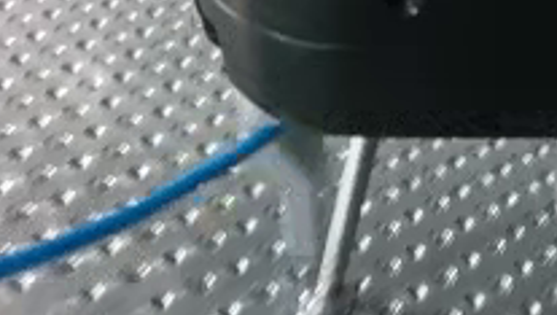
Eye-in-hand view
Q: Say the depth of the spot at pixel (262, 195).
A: about 29.7cm
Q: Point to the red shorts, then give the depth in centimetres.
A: red shorts not found
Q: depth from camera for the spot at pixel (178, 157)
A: about 31.0cm
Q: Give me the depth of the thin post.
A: about 23.5cm
